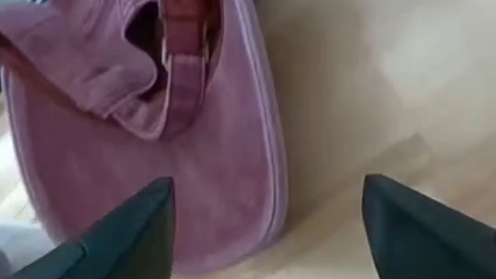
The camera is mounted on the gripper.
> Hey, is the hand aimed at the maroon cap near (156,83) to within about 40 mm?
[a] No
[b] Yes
a
